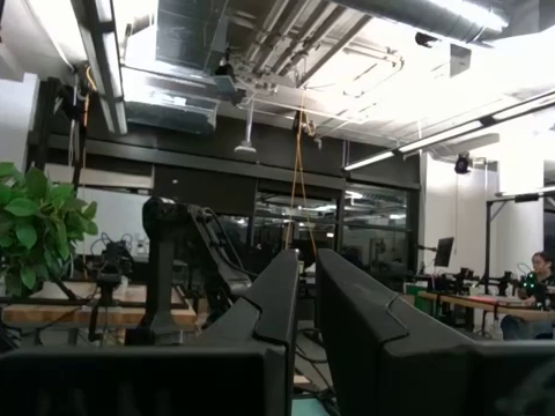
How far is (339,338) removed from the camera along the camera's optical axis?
82 millimetres

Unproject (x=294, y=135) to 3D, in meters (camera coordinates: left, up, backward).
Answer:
(-0.228, 0.984, -5.087)

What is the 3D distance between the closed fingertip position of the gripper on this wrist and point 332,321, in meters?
0.025

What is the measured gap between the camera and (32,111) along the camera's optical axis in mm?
3585

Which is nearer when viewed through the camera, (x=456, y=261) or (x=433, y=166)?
(x=456, y=261)

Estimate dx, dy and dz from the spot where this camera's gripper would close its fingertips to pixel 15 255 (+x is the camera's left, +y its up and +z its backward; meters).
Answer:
(0.352, -0.046, -0.376)

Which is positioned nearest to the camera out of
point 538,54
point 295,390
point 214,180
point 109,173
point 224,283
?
point 224,283

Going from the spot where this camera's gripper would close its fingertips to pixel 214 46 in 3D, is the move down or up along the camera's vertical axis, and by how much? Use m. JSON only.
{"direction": "up", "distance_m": 1.397}

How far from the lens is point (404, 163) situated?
5497 mm

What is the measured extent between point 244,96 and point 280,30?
0.991 meters

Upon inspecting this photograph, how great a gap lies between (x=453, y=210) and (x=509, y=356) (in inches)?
216.32

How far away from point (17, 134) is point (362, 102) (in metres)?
3.484

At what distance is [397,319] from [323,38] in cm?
356.5

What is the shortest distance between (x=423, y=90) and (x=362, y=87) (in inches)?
24.05

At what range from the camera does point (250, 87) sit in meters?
3.938

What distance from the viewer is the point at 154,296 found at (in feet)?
2.378

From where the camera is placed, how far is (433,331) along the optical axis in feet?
0.203

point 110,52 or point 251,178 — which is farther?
point 251,178

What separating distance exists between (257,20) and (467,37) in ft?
5.320

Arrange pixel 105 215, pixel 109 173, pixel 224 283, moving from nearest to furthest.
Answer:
pixel 224 283
pixel 105 215
pixel 109 173

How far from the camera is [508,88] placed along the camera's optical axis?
3376 mm

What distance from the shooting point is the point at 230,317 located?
2.63 inches

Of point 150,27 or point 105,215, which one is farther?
point 105,215

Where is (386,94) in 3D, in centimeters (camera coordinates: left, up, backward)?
(-114.8, 119.8, -390.8)

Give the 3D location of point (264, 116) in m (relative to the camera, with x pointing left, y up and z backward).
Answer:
(0.172, 1.192, -4.842)

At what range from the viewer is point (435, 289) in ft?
11.962

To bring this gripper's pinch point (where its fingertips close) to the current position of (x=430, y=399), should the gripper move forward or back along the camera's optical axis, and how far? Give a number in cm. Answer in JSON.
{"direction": "back", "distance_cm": 6.4}
